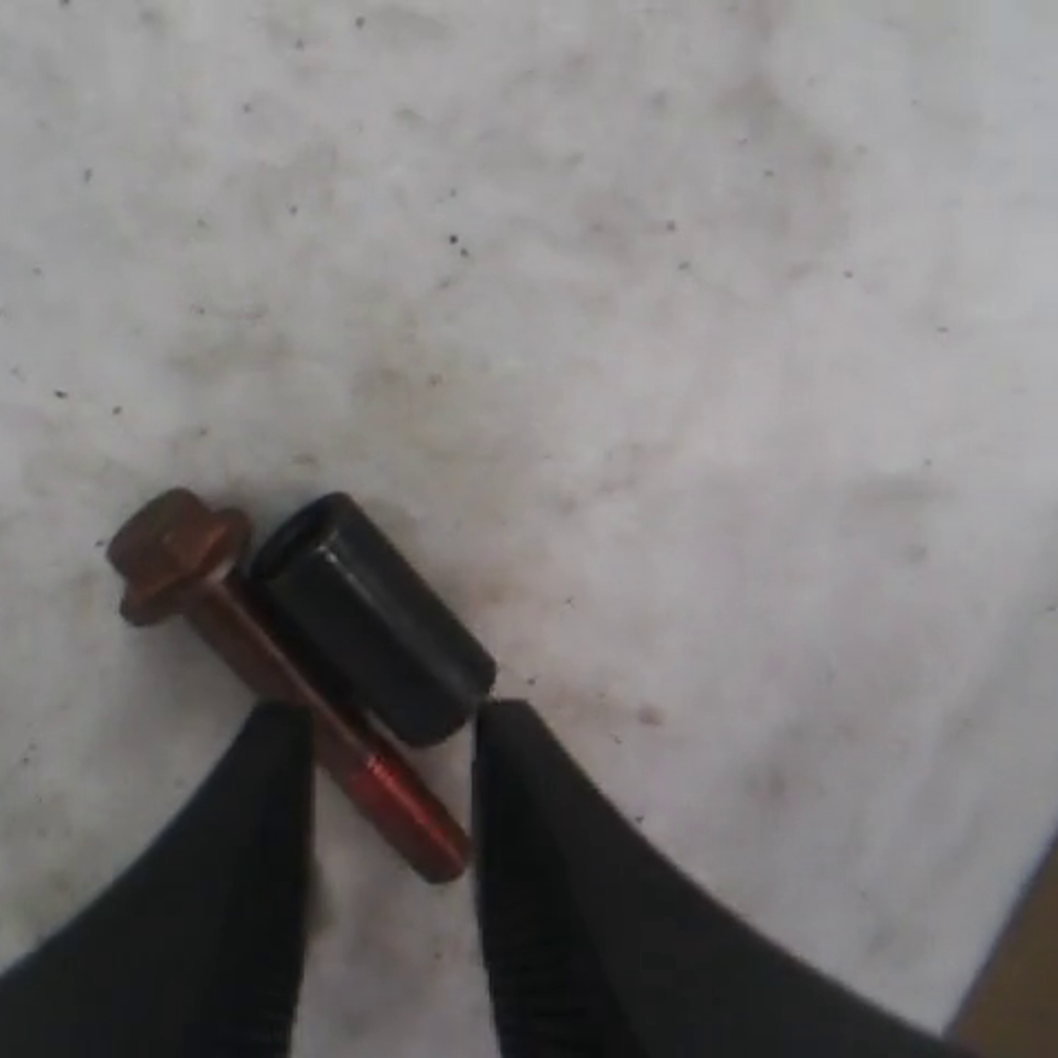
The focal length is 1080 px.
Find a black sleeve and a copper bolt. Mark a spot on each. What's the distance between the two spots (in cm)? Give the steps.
Black sleeve: pixel (366, 618), depth: about 13.9 cm
Copper bolt: pixel (265, 655), depth: about 14.2 cm
Difference across the image: about 1.4 cm
Depth difference = 14.2 - 13.9 = 0.3 cm
Total distance = sqrt(difference across the image^2 + depth difference^2) = sqrt(1.4^2 + 0.3^2) = 1.4 cm
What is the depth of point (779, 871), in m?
0.180
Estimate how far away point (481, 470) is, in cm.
15.2
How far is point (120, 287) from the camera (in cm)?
13.9
